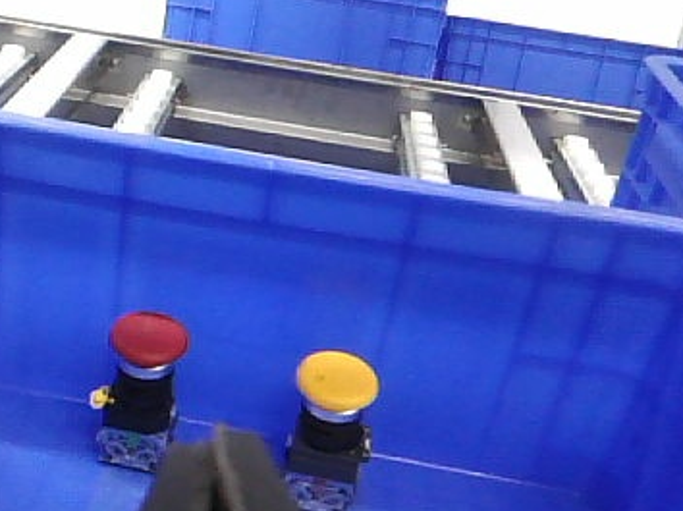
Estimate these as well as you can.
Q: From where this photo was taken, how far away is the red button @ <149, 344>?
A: About 43 centimeters
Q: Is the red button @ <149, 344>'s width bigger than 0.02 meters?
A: Yes
